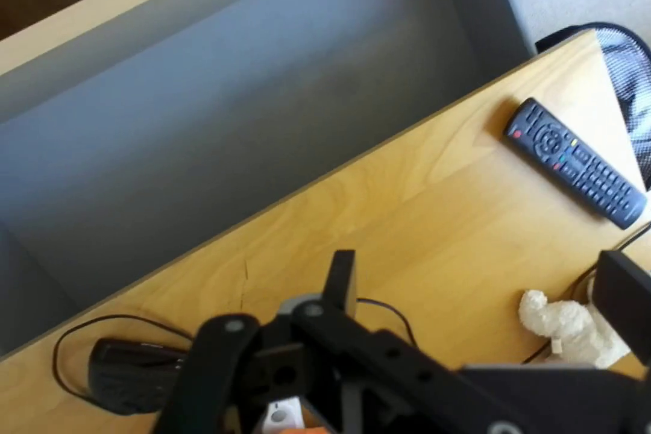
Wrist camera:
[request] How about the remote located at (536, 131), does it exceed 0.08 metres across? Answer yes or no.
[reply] no
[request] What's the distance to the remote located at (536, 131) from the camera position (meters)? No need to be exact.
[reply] 0.47
